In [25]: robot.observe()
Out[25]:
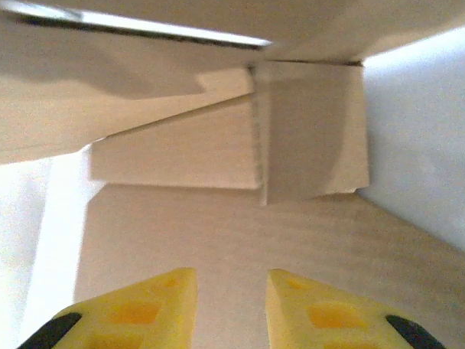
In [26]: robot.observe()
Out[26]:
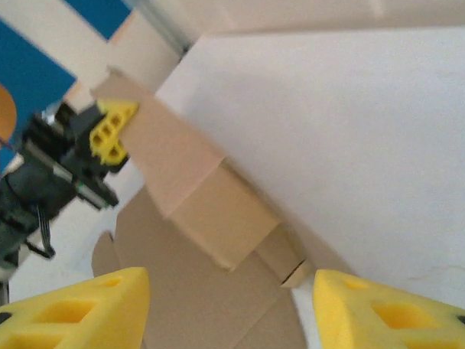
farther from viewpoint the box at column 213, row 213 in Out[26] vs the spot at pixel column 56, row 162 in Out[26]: The spot at pixel column 56, row 162 in Out[26].
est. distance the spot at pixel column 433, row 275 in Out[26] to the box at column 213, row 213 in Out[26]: 17.0 centimetres.
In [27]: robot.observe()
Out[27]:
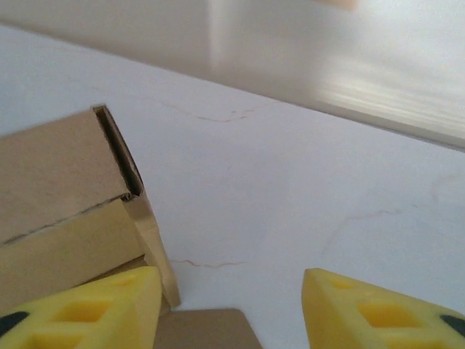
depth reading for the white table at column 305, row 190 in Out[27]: 30.3 centimetres.
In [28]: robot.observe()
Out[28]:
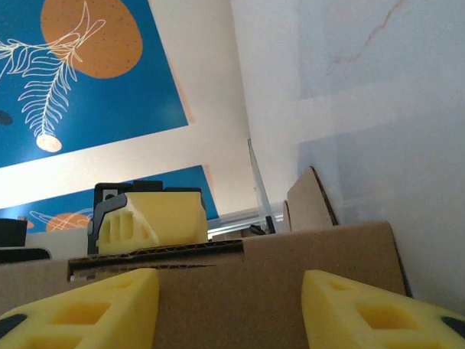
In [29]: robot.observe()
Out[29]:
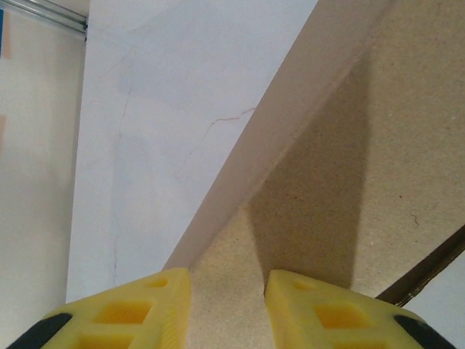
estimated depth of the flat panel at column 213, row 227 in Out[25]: 18.4 centimetres.
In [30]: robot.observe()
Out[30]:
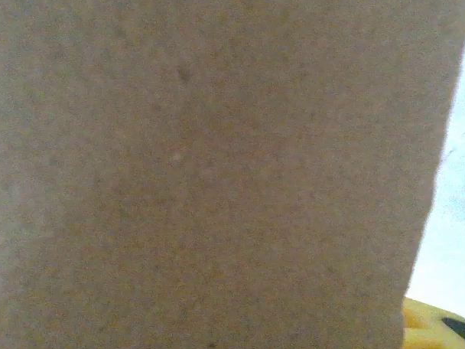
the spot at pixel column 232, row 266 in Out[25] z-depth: 16.7 centimetres.
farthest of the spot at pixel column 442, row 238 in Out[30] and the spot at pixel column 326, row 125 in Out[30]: The spot at pixel column 442, row 238 in Out[30].
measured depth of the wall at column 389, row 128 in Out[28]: 8.8 centimetres.
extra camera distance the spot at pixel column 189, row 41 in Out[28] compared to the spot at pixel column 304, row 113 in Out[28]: 35.6 centimetres.
